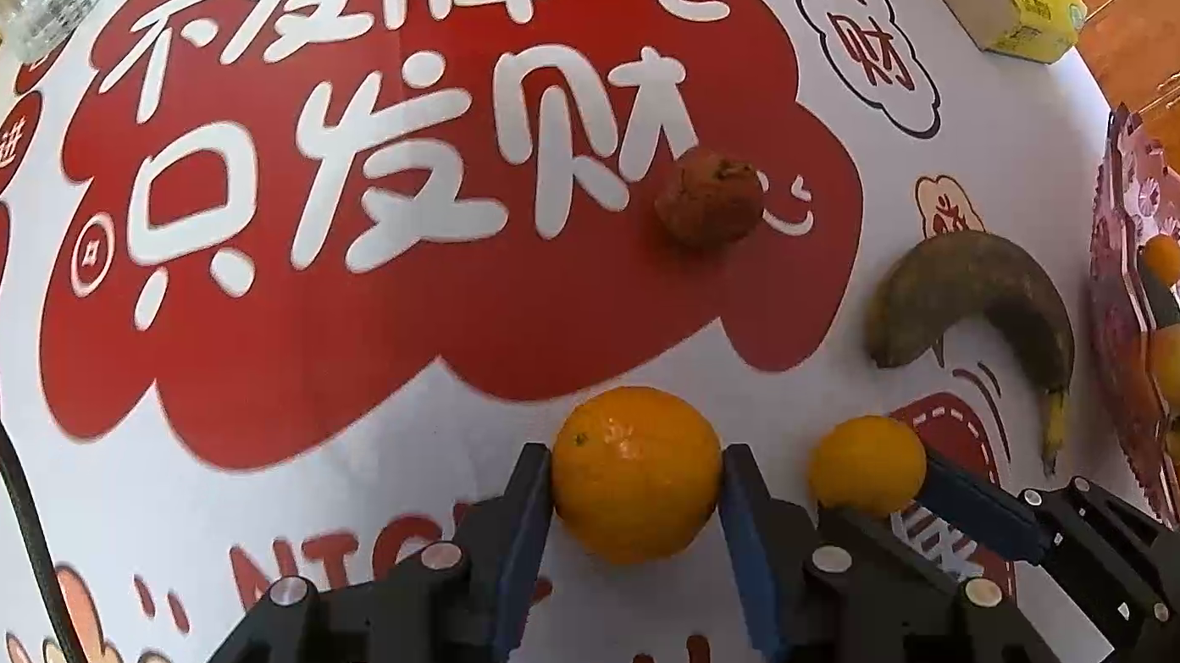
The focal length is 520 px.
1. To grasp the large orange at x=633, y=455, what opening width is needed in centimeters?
3.6
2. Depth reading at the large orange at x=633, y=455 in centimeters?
10.3
